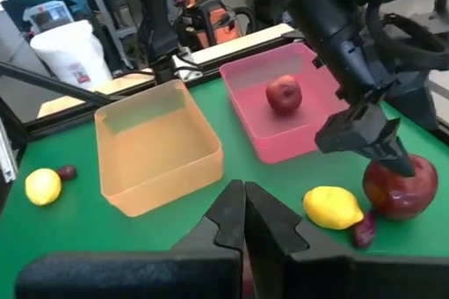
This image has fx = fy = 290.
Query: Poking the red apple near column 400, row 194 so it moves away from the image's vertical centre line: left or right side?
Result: left
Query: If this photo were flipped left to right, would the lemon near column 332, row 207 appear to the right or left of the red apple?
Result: right
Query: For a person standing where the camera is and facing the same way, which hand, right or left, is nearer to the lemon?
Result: right
